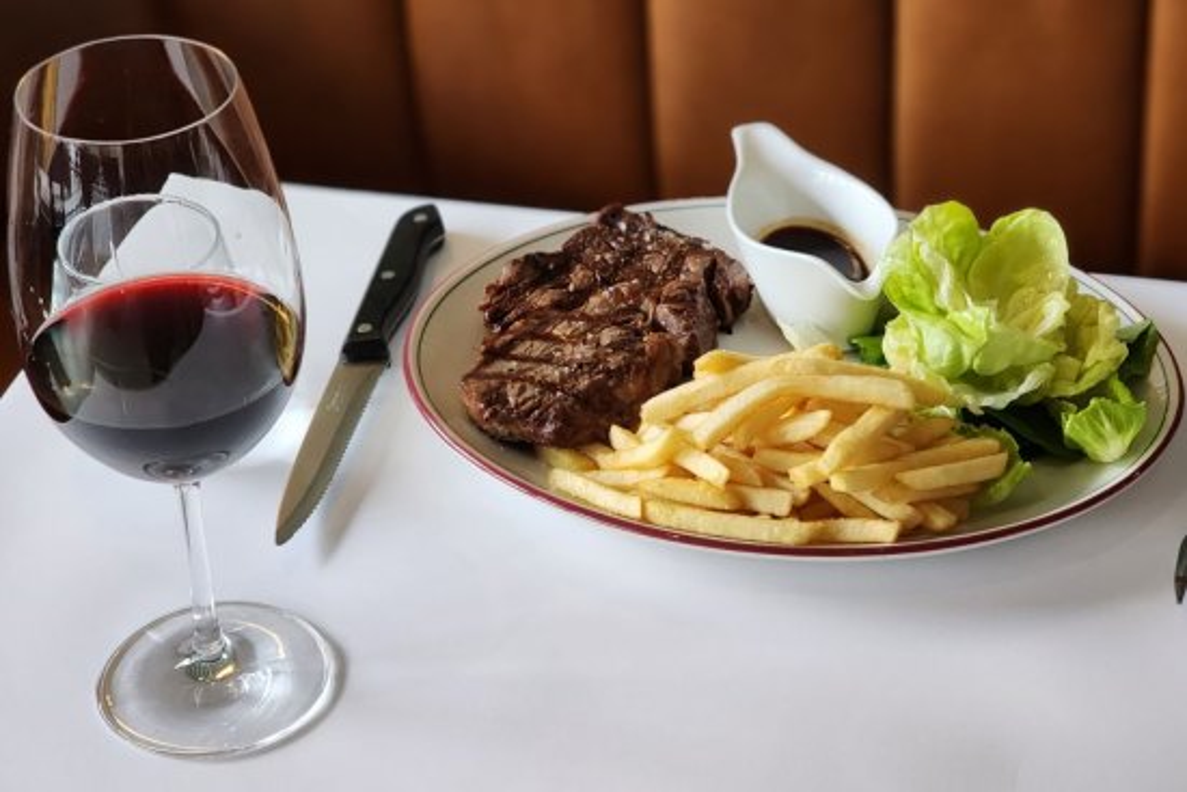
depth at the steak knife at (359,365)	98.2 cm
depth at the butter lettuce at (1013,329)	91.8 cm
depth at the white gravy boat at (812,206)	105.6 cm
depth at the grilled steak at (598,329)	97.7 cm
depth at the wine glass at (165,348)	77.6 cm
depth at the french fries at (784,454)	87.5 cm
